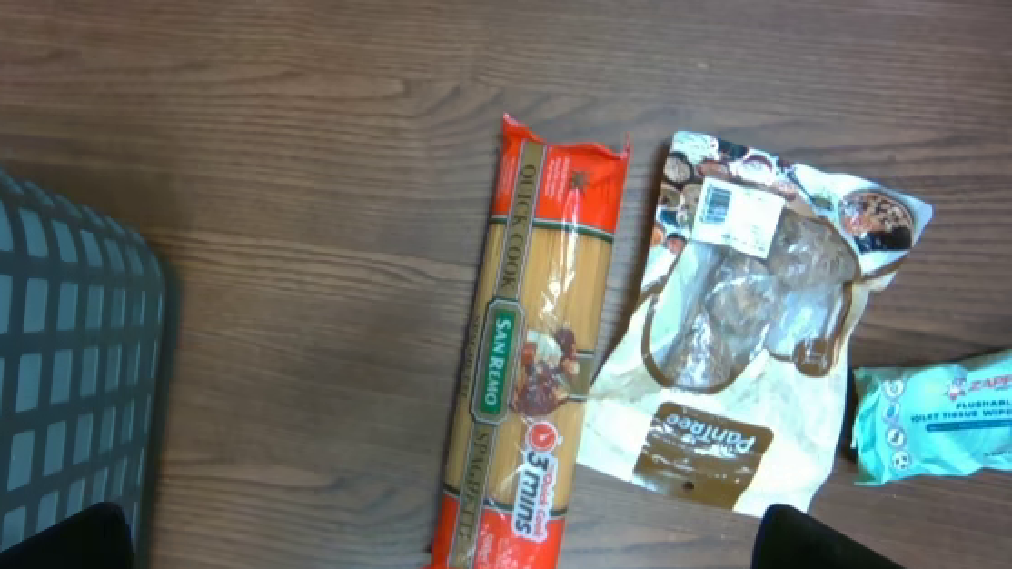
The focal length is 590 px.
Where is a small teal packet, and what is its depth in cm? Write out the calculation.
Position in the image: (932, 420)
Endpoints: (929, 366), (940, 475)
Span in pixels = sqrt((940 - 929)**2 + (475 - 366)**2) = 110 px
Physical span ~ 6.6 cm
Depth = focal length * physical span / span in pixels = 590 * 6.6 / 110 = 35.4 cm
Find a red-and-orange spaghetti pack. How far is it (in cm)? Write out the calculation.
Position in the image: (533, 328)
Endpoints: (465, 355), (588, 378)
Span in pixels = sqrt((588 - 465)**2 + (378 - 355)**2) = 125 px
Physical span ~ 8.0 cm
Depth = focal length * physical span / span in pixels = 590 * 8.0 / 125 = 37.8 cm
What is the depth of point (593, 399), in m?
0.393
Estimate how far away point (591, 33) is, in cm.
39.9
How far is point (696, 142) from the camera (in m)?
0.371
